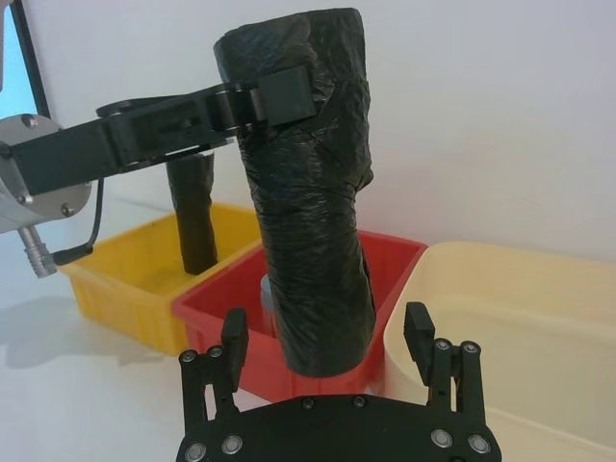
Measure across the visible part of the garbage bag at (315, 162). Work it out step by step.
Physical span ≈ 14.6 cm
Endpoints: (284, 18), (359, 362)
Apparent span = sqrt((359 - 284)^2 + (362 - 18)^2) = 352 px
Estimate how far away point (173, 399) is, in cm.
32.6
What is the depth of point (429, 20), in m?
0.386
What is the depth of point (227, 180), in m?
0.630
